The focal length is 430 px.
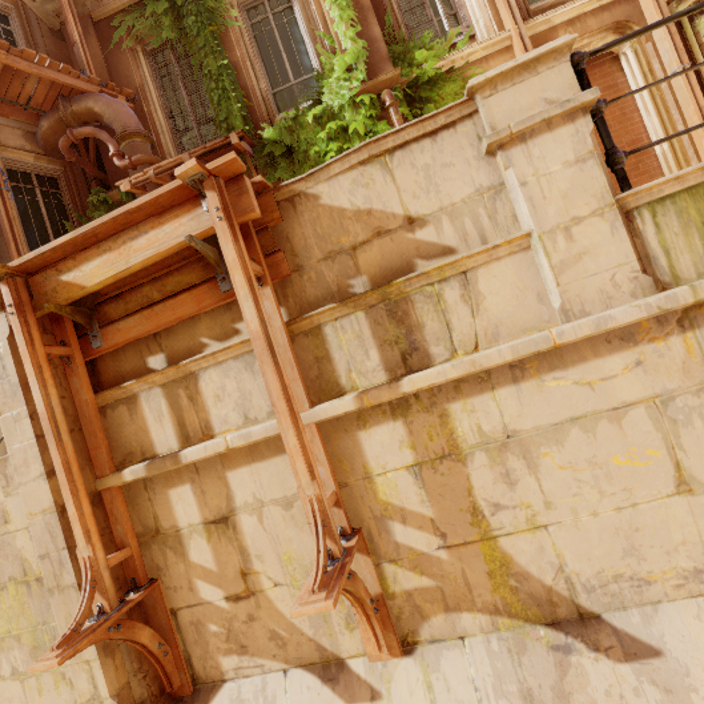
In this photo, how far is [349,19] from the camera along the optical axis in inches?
327

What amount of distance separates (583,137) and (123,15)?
1054cm

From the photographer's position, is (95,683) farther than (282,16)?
No

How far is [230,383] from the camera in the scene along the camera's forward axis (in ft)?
10.7

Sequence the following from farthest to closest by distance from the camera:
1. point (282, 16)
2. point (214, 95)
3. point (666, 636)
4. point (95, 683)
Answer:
point (282, 16)
point (214, 95)
point (95, 683)
point (666, 636)

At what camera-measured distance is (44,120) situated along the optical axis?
8.09 meters

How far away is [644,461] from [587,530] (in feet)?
1.85

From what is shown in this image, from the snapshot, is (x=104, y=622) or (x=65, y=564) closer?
(x=104, y=622)

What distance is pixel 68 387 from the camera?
132 inches

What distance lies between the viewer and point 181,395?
3311mm

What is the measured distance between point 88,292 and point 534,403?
3.30 metres

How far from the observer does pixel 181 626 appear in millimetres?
3253

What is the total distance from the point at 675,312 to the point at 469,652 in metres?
2.58

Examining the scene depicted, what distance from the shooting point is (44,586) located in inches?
132

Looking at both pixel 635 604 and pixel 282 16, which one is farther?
pixel 282 16

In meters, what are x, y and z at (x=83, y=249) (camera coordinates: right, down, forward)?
(-2.05, -0.77, 3.13)

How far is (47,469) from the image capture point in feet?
10.1

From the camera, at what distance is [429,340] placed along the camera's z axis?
3.02 meters

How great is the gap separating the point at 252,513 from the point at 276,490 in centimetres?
27

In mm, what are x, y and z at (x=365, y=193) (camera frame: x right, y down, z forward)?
(81, -1144, 3171)

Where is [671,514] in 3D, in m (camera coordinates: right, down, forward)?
(1.97, 1.02, 2.75)

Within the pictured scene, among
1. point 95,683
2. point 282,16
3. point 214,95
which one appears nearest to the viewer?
point 95,683

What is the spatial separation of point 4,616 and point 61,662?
5.74 feet
